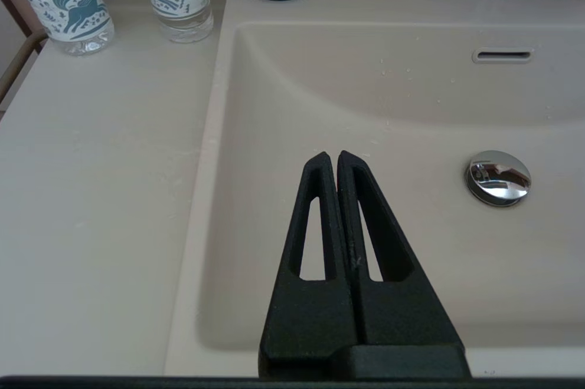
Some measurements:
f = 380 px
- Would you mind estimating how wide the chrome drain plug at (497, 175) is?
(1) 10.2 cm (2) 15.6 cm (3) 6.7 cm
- 3
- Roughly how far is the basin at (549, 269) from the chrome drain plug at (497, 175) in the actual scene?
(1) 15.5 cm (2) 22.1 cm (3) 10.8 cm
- 3
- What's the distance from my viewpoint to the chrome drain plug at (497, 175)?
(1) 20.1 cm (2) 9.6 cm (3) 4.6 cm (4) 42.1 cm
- 4
